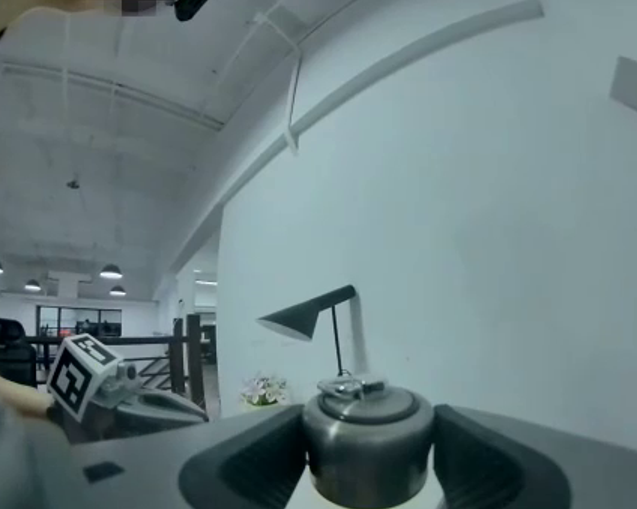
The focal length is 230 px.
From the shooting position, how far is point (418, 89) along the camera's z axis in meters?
0.69

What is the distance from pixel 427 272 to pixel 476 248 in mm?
140

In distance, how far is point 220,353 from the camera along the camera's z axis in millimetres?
1557

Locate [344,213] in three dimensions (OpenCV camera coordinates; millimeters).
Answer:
(93, -149, 822)

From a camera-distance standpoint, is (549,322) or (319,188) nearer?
(549,322)

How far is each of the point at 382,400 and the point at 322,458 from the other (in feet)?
0.12

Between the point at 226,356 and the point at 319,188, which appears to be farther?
the point at 226,356

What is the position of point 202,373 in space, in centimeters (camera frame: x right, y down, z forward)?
(-147.5, 136.9, 244.0)

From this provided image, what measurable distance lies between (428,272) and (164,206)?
542.6 centimetres

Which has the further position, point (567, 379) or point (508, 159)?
point (508, 159)

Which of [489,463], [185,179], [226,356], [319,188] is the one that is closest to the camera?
[489,463]

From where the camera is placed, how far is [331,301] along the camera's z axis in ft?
2.14

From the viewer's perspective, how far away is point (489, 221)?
1.438ft

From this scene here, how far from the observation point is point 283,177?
1.26 metres

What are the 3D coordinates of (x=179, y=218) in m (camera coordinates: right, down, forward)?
(-2.371, -0.661, 3.739)

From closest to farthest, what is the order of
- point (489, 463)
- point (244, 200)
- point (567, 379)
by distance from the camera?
1. point (489, 463)
2. point (567, 379)
3. point (244, 200)

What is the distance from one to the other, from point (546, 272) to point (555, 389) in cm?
24.8

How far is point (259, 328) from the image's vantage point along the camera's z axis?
1.15 meters

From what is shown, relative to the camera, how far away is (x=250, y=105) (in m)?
2.13

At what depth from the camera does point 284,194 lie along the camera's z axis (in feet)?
3.94

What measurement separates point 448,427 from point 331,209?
0.86 meters

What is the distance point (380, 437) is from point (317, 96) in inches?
53.79

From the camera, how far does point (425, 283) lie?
532 millimetres
